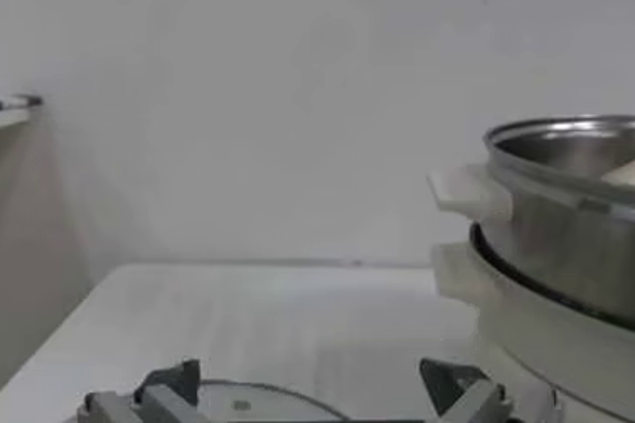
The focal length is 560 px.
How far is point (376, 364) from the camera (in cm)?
51.7
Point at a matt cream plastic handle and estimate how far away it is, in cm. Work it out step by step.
Pixel: (470, 194)
Opposite edges: (433, 192), (509, 192)
Size in pixels = 509 - 433 = 76 px
Actual size ≈ 4.6 cm
Depth = focal length × actual size / size in pixels = 560 × 4.6 / 76 = 33.9 cm
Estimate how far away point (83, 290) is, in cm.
78.5
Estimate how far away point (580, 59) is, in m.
0.624
